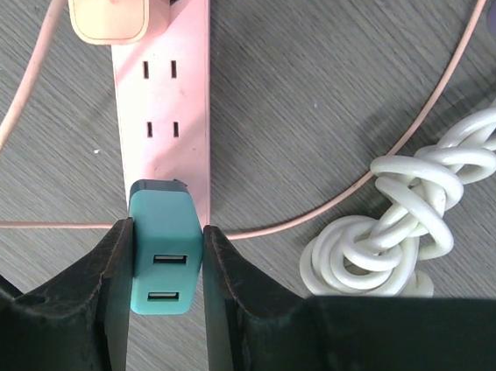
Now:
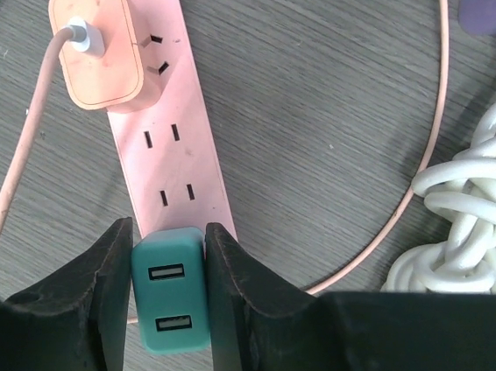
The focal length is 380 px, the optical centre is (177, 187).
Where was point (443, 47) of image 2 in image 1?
[463, 40]
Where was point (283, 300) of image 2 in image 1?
on the gripper
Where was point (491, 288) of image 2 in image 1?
[394, 268]
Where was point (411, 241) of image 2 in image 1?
[352, 209]
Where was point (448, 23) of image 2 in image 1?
[479, 15]
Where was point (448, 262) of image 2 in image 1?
[370, 239]
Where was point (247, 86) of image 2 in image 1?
[256, 20]
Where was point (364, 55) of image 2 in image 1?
[381, 23]
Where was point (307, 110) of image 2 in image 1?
[305, 63]
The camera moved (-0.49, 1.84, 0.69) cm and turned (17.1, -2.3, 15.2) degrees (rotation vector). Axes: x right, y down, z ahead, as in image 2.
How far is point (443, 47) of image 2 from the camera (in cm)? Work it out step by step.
In image 1: (463, 40)
Lens distortion: small
Without the rotation = (463, 40) rotated by (-17.1, 2.3, -15.2) degrees = (428, 91)
Disparity in y = 91 - 47 = 44 px
Pixels from centre = 91 - 187 = -96 px
Depth = (focal length * move down - pixels from centre * move ahead) / disparity = (380 * 1.84 - (-96) * 0.69) / 44 = (699.2 - (-66.24)) / 44 = 765.44 / 44 = 17.4 cm
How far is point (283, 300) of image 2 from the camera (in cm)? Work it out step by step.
In image 1: it moves with the camera, so can't triangulate
Depth by eye: about 7.4 cm
